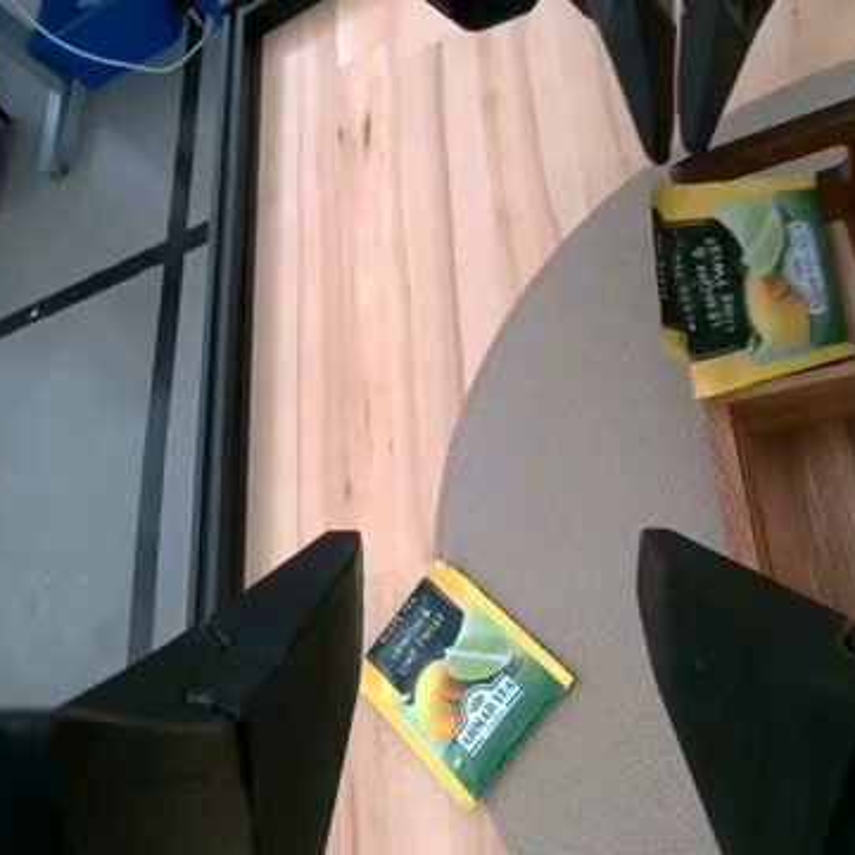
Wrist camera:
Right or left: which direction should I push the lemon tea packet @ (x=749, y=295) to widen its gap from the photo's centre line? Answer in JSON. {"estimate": "right"}
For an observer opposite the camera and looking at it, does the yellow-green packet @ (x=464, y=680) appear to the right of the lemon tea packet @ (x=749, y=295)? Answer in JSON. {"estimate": "yes"}
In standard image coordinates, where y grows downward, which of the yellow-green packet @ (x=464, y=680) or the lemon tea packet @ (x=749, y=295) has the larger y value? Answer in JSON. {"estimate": "the yellow-green packet"}
